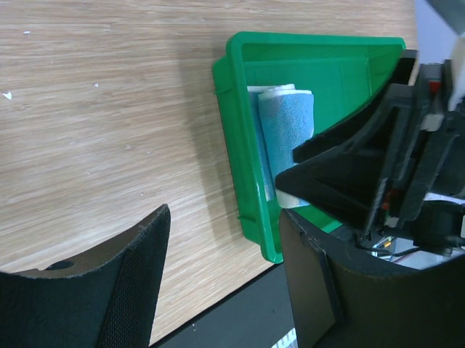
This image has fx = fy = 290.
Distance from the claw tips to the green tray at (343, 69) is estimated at 41.8 cm.
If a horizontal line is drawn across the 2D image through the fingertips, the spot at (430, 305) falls below it.
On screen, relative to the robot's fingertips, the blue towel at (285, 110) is higher.
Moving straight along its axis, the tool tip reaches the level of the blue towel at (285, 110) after 17.6 cm.
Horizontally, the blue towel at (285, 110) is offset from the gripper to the right.
